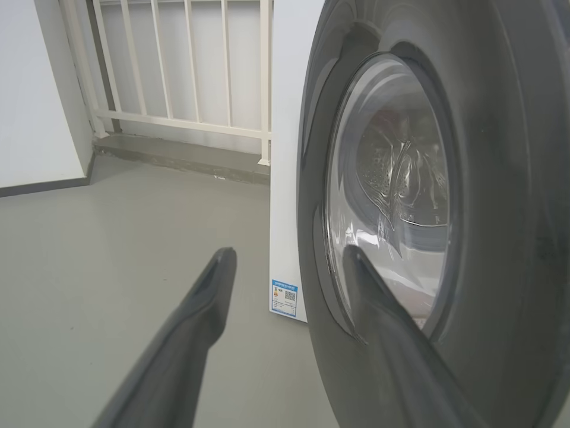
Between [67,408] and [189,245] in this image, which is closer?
[67,408]

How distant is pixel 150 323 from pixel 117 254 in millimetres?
363

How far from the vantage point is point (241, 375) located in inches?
24.88

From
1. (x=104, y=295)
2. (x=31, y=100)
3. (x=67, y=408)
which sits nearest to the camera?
(x=67, y=408)

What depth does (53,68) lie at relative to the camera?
4.011 ft

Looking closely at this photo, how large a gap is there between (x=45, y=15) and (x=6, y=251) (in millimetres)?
1010

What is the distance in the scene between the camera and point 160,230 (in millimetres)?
1117

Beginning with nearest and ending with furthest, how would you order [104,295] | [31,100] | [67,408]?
[67,408] → [104,295] → [31,100]

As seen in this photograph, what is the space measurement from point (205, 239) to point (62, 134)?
939 mm

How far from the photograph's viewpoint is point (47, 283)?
86.8 centimetres

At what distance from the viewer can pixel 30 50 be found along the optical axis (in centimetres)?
115.7

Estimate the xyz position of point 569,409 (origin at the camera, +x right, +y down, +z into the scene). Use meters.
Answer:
(0.574, 0.395, 0.548)

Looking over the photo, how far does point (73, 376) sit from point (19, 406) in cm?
10.3

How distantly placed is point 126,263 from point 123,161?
3.603ft

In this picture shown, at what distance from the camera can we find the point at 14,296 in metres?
0.819

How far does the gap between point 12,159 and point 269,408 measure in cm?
158.2

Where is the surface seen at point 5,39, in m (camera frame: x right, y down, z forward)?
(-1.138, -0.711, 1.105)

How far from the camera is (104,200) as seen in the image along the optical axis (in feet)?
4.396

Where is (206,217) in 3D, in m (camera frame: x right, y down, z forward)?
(-0.322, 0.016, 1.205)

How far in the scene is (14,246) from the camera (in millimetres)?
1024

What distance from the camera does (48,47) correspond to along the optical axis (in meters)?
1.195

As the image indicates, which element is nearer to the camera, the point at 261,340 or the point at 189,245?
the point at 261,340

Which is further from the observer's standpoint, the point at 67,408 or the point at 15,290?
the point at 15,290
